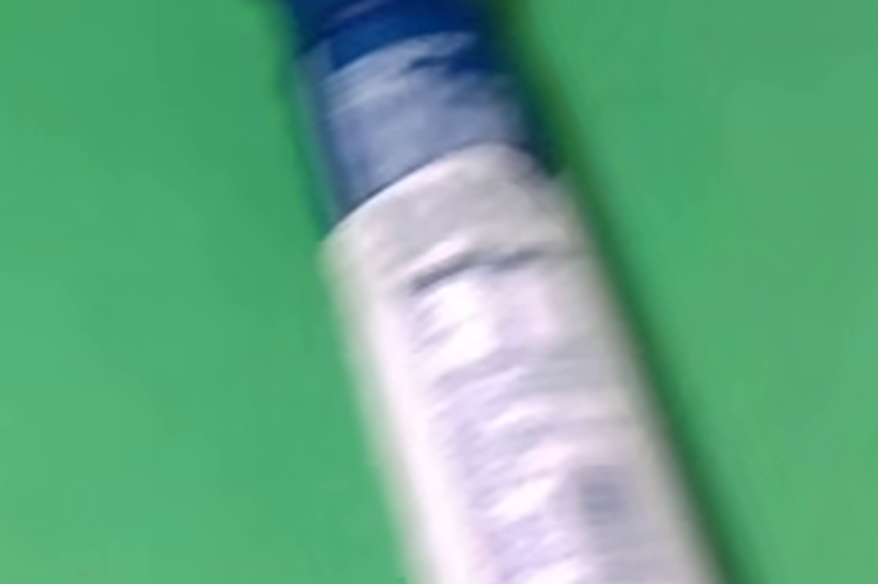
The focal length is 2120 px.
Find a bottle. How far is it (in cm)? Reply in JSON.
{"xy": [561, 571], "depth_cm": 32.9}
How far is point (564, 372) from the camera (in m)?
0.353
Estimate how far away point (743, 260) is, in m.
0.403
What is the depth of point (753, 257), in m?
0.404
